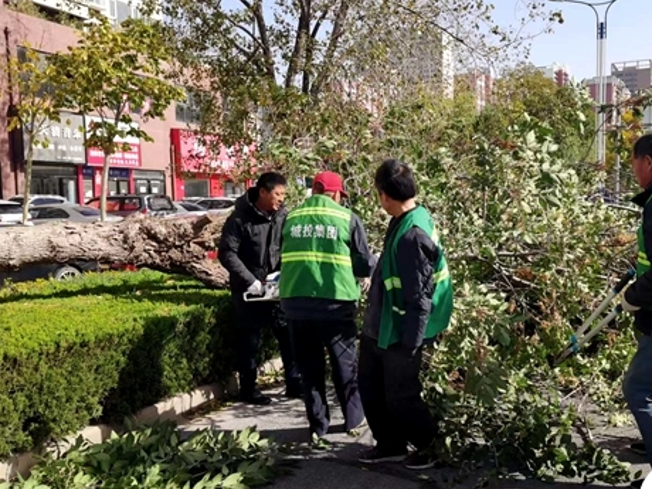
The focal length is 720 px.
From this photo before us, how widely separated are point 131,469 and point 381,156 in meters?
3.54

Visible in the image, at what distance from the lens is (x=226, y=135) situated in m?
11.4

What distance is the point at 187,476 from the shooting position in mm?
3925

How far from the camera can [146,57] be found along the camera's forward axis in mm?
16499

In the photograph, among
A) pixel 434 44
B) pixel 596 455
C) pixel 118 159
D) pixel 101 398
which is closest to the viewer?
pixel 596 455

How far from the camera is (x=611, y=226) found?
17.7ft

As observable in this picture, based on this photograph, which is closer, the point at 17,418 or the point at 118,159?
the point at 17,418

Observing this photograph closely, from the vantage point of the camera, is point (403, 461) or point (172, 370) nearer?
point (403, 461)

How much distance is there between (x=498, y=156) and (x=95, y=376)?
3.13 metres

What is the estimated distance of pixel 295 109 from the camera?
32.5 feet

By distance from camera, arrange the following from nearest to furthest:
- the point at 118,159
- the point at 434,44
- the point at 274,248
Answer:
the point at 274,248 → the point at 434,44 → the point at 118,159

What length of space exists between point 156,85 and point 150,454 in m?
13.1

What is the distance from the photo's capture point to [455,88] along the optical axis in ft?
38.8

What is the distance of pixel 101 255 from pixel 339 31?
5.49m

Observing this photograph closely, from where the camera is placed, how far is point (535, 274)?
5.04 metres

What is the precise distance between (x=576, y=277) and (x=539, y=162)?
959 mm

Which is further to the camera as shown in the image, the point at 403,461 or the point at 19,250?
the point at 19,250

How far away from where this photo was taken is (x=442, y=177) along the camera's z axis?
5.75 metres

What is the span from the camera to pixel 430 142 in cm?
687

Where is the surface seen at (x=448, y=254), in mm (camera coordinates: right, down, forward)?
(882, 71, 5155)

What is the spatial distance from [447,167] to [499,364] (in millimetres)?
2227

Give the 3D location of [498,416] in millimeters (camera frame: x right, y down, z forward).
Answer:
(1056, 1052, 4355)

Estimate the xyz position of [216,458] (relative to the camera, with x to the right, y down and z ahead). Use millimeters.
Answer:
(-630, 1234, 4192)
